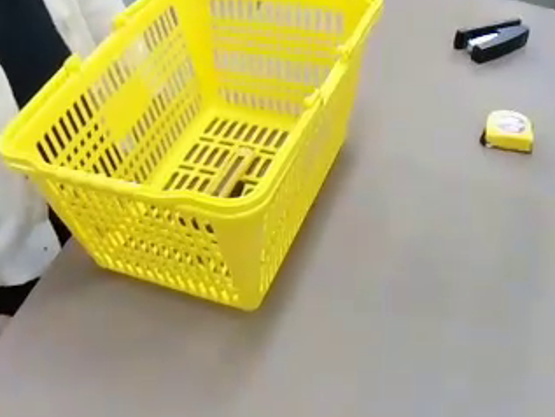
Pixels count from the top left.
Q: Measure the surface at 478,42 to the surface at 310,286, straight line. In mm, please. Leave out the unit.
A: 479
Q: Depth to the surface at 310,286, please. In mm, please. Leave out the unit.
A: 627
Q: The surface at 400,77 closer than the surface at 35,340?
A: No
